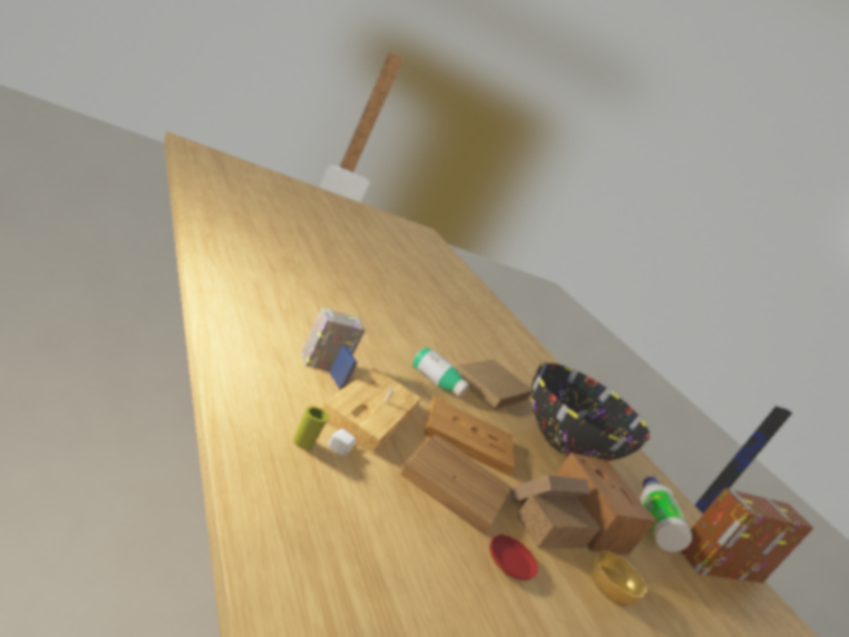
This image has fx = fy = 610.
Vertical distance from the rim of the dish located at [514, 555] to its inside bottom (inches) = 0.4
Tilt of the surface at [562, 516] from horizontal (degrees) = 0
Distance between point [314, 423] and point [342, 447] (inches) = 2.5
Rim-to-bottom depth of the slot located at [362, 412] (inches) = 0.3
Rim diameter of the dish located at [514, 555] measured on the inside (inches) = 2.7
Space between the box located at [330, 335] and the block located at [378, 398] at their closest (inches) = 1.3
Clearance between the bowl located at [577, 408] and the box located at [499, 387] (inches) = 1.4
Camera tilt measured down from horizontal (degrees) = 20
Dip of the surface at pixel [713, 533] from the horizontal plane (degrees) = 90
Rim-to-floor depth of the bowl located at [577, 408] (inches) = 4.3
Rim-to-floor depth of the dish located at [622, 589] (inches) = 0.9
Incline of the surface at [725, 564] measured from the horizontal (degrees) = 90
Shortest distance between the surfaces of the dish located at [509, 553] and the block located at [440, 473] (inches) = 0.5
